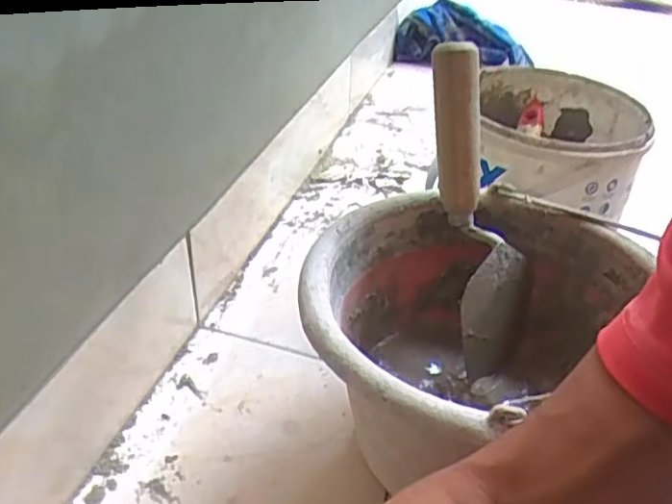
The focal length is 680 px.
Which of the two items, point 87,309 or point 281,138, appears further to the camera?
point 281,138

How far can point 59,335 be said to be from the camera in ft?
1.374

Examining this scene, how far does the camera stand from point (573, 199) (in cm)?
55.9

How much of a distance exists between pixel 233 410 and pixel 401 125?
57.6 centimetres

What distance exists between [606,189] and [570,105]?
0.474 feet

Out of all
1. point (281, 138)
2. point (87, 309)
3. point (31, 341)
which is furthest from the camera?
point (281, 138)

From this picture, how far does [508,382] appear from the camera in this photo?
20.41 inches

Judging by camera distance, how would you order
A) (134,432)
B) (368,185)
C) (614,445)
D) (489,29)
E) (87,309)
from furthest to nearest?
(489,29) → (368,185) → (134,432) → (87,309) → (614,445)

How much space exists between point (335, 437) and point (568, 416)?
0.280m

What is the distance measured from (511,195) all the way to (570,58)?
0.866m

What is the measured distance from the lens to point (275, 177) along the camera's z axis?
74.2 centimetres

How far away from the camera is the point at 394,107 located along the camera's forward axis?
1.032m

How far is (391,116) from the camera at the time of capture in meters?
1.002

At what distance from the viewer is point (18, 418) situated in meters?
0.393

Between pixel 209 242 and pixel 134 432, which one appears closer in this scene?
pixel 134 432

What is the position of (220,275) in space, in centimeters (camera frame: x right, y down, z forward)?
(-11.1, 2.3, 65.3)

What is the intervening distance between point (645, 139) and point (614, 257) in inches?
5.01

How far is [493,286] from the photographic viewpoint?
1.619ft

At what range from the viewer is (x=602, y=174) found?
0.549 meters

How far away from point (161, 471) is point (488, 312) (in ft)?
0.861

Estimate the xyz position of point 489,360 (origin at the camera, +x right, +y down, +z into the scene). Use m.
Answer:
(0.116, 0.082, 0.514)

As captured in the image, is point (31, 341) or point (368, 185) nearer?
point (31, 341)

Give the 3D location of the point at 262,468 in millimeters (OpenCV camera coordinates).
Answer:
(-53, 157, 491)
